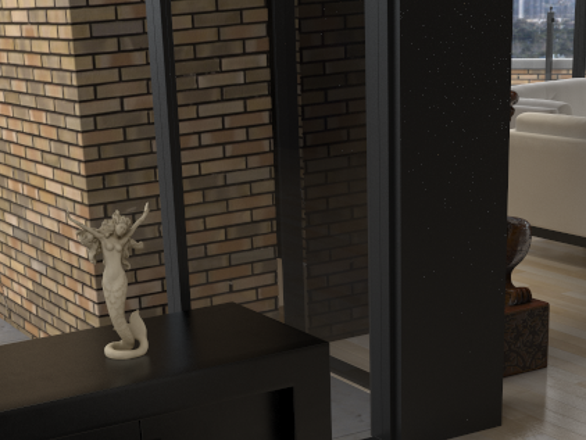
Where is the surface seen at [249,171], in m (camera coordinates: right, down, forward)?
(-0.15, -0.16, 4.35)

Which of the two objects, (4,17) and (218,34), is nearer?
(4,17)

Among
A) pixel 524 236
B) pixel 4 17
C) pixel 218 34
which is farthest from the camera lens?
pixel 524 236

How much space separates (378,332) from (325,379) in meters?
1.08

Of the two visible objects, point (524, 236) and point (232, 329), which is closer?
point (232, 329)

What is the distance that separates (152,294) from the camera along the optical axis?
4.22 m

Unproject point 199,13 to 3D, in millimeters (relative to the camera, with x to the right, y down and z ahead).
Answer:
(-310, -662, 4166)

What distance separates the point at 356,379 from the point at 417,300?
0.38 metres

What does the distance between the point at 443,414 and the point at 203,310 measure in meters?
1.24

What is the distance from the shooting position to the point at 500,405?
195 inches

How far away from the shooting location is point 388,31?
449cm

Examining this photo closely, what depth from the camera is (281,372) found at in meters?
3.59

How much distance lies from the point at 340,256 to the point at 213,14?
993 millimetres

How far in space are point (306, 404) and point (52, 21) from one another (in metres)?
1.43

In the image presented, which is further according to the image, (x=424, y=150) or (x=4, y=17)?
(x=424, y=150)

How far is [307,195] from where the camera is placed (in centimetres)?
448

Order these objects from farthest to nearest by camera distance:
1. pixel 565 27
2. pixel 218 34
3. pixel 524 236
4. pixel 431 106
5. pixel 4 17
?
pixel 565 27 > pixel 524 236 > pixel 431 106 > pixel 218 34 > pixel 4 17

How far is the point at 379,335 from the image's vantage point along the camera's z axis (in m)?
4.73

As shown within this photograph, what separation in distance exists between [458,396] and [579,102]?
542 cm

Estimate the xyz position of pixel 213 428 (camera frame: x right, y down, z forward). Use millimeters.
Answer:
(-233, 612, 3599)

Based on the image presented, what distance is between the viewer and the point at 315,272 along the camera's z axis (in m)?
4.55

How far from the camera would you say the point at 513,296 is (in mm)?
5604

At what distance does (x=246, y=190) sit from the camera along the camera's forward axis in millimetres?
4348
